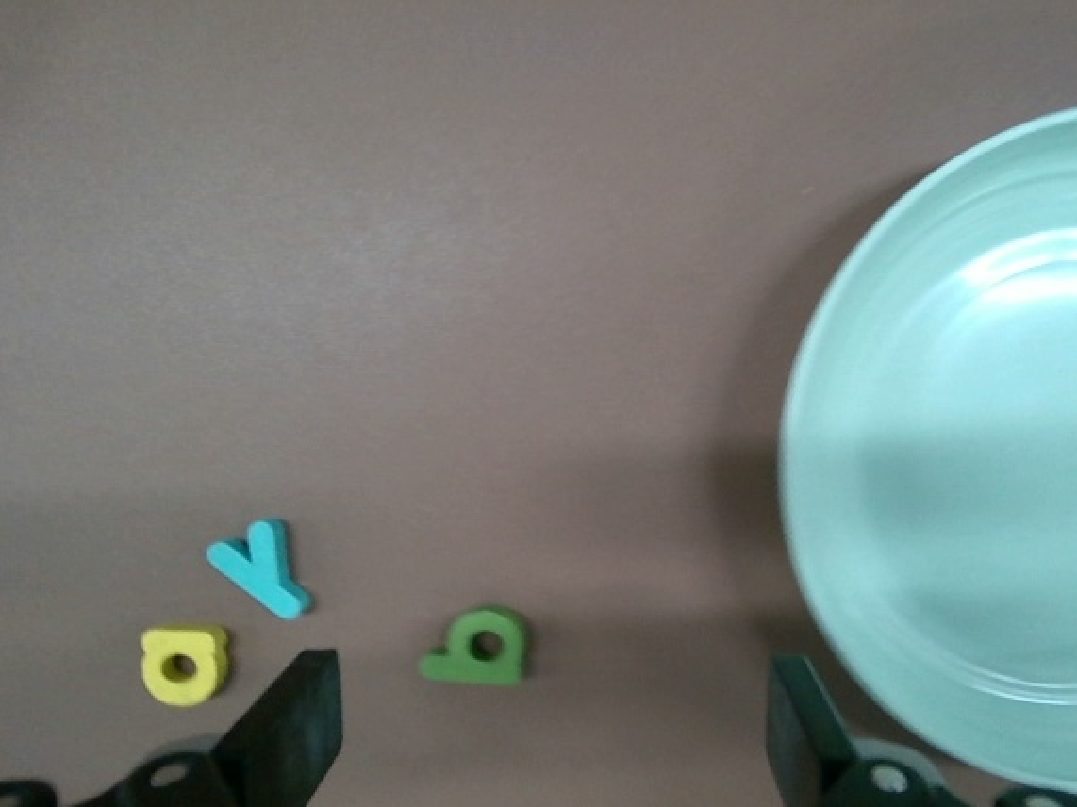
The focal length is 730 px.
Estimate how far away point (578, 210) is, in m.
0.23
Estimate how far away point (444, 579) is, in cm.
24.0
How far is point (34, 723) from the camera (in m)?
0.25
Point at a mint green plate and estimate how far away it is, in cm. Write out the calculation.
Location: (1019, 442)
Edges: (993, 138), (993, 772)
Apparent size = 772 - 138 = 634 px
True size ≈ 18.5 cm
Distance = focal length × true size / apparent size = 730 × 18.5 / 634 = 21.3 cm
